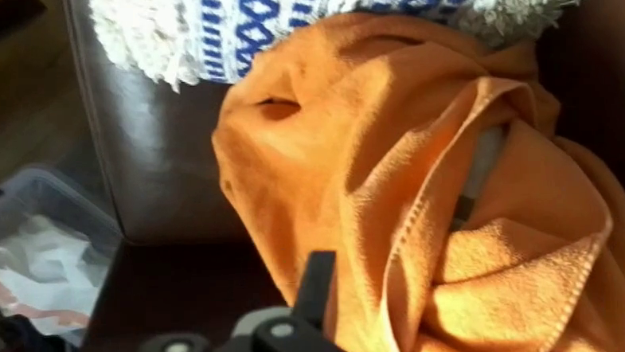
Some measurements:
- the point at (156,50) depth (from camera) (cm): 65.4
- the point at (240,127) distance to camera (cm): 66.6
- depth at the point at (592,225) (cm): 43.2
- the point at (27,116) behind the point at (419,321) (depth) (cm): 101.5
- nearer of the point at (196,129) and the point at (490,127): point at (490,127)
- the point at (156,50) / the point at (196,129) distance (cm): 14.7
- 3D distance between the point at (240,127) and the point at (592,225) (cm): 38.8
